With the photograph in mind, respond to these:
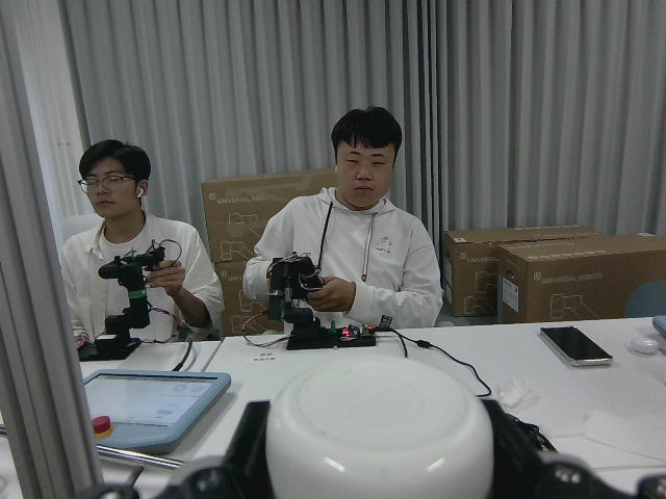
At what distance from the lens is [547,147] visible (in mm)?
3231

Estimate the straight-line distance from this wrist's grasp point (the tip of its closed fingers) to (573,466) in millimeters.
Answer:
67

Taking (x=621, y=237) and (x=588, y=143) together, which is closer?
(x=621, y=237)

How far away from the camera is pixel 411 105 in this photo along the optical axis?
315.2cm

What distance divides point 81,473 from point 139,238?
3.861ft

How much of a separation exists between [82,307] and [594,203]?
10.413 ft

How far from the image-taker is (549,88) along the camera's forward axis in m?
3.142

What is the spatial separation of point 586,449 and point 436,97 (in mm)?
2798

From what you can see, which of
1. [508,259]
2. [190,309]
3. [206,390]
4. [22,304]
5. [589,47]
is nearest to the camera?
[22,304]

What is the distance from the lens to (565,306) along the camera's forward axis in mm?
2558

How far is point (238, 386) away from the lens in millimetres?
931

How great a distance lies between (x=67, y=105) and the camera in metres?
3.183

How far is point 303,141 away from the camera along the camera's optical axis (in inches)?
126.38

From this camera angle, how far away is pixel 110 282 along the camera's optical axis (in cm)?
146.7

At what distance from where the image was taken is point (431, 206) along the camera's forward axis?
3.300m

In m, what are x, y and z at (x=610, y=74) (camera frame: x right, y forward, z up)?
(1.780, 3.119, 1.136)

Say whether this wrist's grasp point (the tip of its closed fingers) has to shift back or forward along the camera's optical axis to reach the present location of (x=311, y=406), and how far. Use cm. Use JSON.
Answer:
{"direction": "back", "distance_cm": 3.5}

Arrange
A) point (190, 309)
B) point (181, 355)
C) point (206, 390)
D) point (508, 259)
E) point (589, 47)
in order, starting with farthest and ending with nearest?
point (589, 47) > point (508, 259) > point (190, 309) > point (181, 355) > point (206, 390)

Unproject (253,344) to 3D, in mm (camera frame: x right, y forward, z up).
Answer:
(-187, 1108, -218)

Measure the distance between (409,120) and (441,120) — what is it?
216 mm

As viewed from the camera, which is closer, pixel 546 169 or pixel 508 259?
pixel 508 259

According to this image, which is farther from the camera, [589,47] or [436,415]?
[589,47]

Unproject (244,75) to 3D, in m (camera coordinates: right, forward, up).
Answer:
(-0.587, 3.116, 1.123)

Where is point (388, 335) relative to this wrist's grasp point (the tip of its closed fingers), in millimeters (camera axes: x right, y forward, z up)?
(110, 944, -138)

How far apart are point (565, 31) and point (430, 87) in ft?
2.998

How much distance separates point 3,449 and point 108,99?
2900 mm

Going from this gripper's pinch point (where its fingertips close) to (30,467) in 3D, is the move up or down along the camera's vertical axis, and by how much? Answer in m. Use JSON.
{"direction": "down", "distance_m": 0.131}
